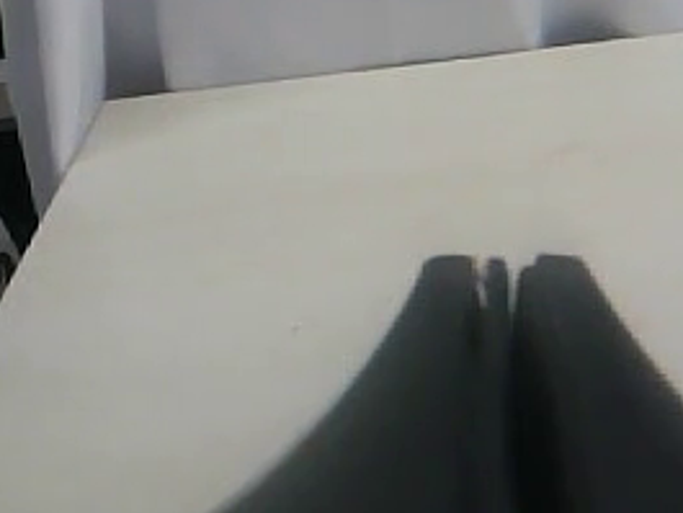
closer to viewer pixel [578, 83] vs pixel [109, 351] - Pixel [109, 351].
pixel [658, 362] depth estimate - 47.1 cm.
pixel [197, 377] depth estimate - 51.7 cm.
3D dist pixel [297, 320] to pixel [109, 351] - 7.5 cm.
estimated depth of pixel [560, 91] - 66.5 cm.
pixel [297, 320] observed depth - 53.7 cm.
